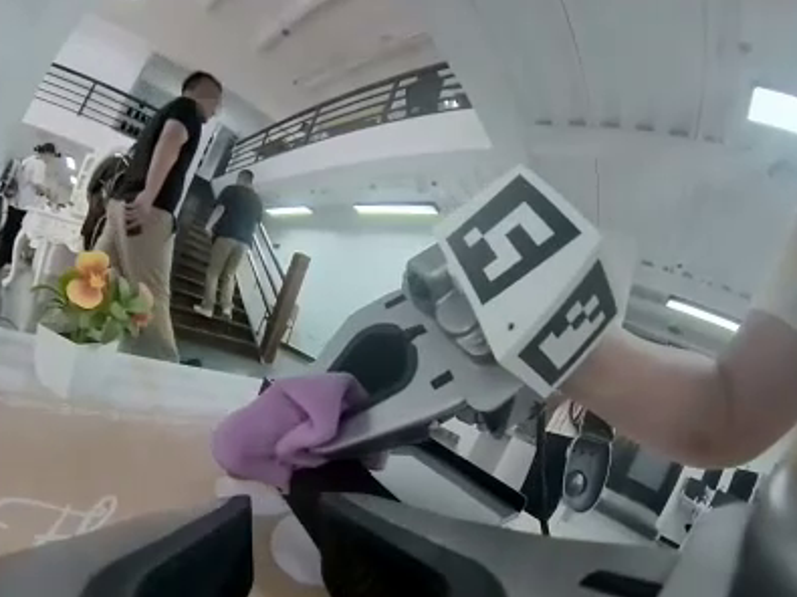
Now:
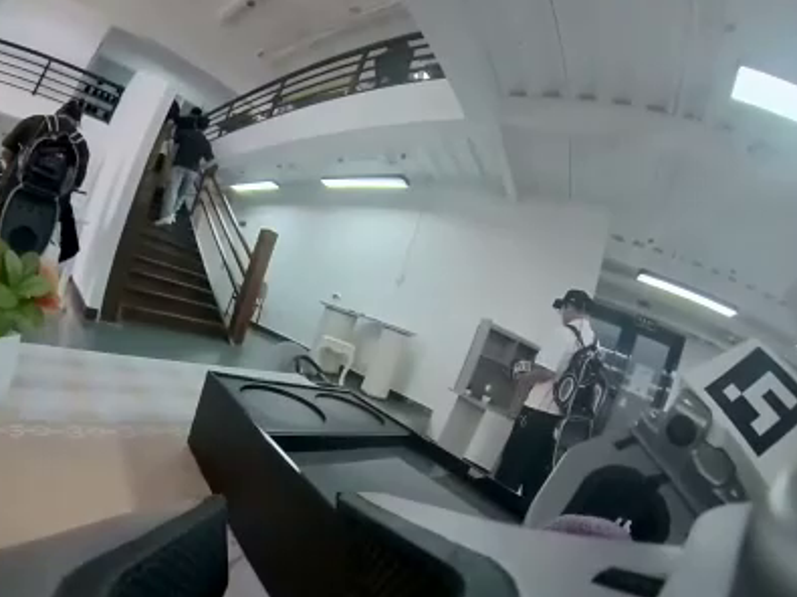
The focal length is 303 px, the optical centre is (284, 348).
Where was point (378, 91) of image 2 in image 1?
[409, 120]
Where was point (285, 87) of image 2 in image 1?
[320, 115]
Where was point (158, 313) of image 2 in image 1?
[193, 330]
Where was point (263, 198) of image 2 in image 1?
[296, 222]
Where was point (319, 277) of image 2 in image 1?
[349, 300]
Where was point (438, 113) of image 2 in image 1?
[467, 142]
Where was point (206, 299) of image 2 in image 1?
[240, 319]
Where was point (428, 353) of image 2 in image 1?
hidden
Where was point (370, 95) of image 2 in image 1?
[401, 124]
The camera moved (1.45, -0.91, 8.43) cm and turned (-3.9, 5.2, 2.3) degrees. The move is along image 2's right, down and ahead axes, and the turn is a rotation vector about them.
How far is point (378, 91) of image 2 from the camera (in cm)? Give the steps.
Same point in image 1: (409, 120)
Lens distortion: too large to triangulate
Estimated depth ≈ 226.2 cm
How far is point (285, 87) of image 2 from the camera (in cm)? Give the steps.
Same point in image 1: (320, 115)
Lens distortion: too large to triangulate
Estimated depth ≈ 335.1 cm
